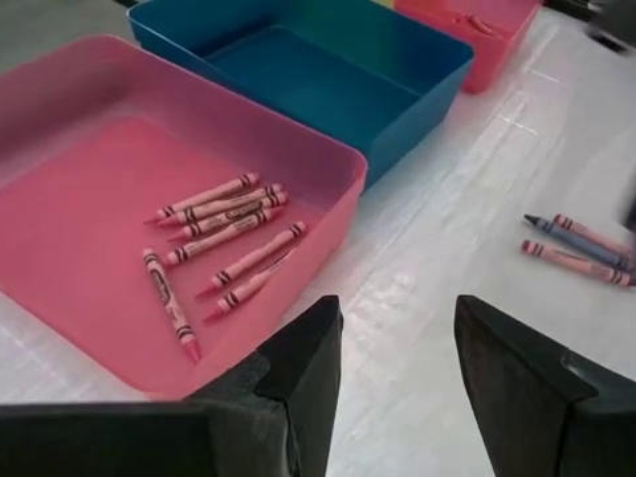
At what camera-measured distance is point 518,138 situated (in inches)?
16.48

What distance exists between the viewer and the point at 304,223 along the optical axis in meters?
0.32

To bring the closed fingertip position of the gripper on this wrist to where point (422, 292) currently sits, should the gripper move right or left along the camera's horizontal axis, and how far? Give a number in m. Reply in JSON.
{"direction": "right", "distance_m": 0.054}

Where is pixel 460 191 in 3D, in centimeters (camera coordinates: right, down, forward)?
(12.4, -4.1, 36.5)

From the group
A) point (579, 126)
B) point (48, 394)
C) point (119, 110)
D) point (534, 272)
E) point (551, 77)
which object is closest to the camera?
point (48, 394)

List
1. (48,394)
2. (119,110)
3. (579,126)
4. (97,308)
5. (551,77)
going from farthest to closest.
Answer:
1. (551,77)
2. (579,126)
3. (119,110)
4. (97,308)
5. (48,394)

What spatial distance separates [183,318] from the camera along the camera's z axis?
26.8 centimetres

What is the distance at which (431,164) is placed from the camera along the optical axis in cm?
38.3

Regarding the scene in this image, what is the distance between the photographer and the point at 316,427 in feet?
0.25

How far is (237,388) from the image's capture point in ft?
0.21

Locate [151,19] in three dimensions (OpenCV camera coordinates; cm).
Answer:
(-15.3, -20.3, 41.3)

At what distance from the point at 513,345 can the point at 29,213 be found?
348 millimetres

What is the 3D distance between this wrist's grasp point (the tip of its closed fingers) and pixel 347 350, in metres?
0.17

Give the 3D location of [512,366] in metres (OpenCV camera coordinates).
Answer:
(0.033, 0.022, 0.071)

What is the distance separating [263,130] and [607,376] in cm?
29.8

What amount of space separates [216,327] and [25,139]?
0.23 metres

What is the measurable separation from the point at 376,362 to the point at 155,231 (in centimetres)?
18.1

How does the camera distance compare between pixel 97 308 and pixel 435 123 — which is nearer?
pixel 97 308

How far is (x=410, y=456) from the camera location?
0.762 ft

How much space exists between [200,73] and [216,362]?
25.4 cm

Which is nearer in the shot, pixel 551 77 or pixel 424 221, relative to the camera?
pixel 424 221

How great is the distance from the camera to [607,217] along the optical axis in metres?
0.36

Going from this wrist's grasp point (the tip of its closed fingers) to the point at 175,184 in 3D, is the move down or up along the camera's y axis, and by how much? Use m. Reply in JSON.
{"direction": "up", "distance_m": 0.062}

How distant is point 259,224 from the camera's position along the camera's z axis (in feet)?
1.06

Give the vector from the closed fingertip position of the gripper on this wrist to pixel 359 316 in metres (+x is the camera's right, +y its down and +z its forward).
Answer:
(0.008, 0.031, 0.177)

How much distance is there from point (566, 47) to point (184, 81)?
1.665 feet
